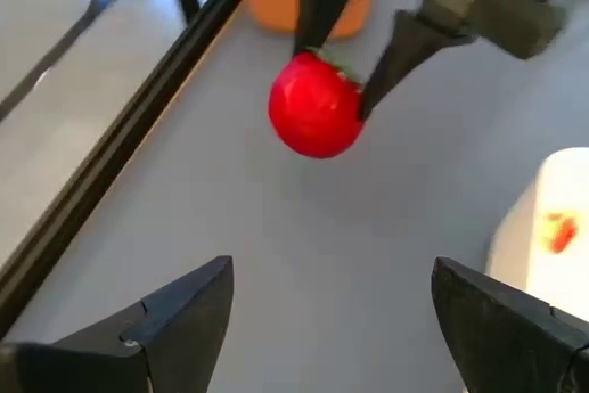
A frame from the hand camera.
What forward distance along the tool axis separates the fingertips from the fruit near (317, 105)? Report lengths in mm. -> Around 135 mm forward.
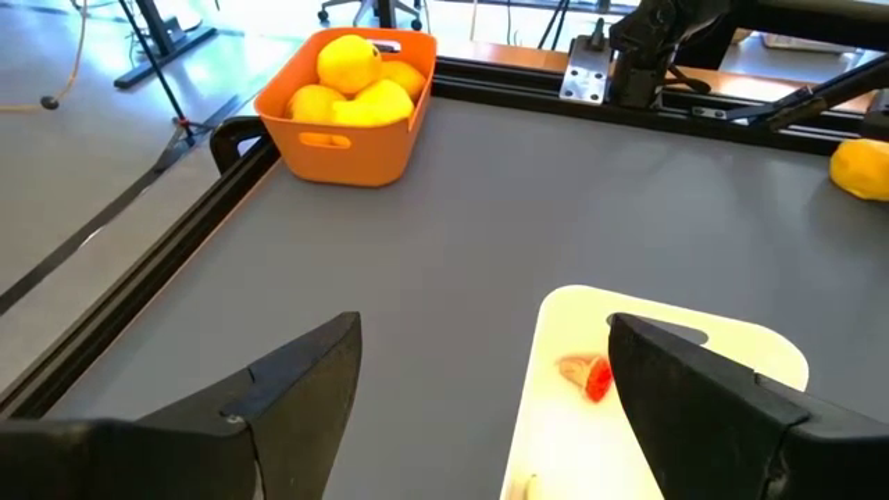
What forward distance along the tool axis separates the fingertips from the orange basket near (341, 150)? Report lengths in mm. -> Around 325 mm forward.
